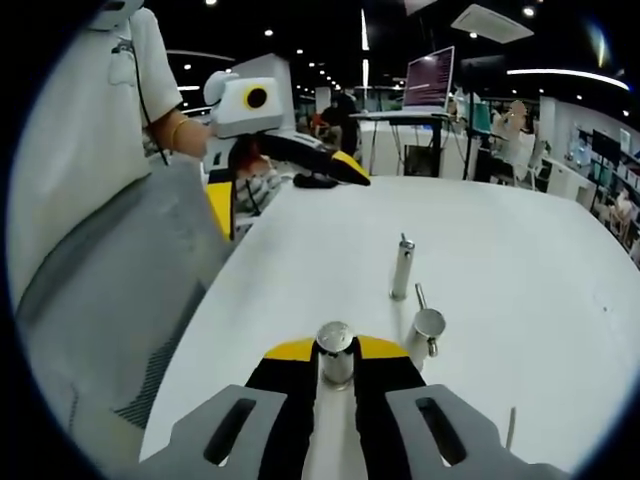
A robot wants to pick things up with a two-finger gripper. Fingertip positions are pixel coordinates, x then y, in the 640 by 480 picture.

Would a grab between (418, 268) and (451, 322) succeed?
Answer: No

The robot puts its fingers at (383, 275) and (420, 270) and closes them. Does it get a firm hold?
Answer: Yes

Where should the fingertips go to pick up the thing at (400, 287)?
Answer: [[381, 269], [415, 263]]

